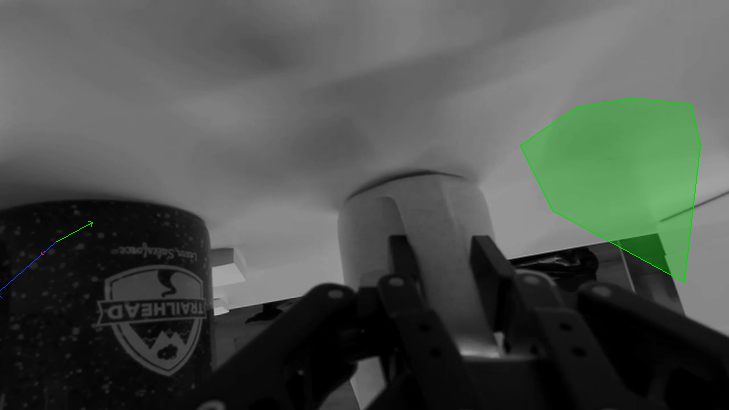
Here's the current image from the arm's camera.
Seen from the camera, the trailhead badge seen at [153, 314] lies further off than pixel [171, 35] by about 7 cm.
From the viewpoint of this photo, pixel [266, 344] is 10 cm away.
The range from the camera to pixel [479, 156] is 18 cm.
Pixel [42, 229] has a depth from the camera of 16 cm.
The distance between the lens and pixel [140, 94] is 11 cm.
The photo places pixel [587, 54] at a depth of 12 cm.
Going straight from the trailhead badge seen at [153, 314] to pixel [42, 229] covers 5 cm.
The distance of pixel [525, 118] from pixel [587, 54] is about 4 cm.
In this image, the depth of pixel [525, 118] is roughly 15 cm.
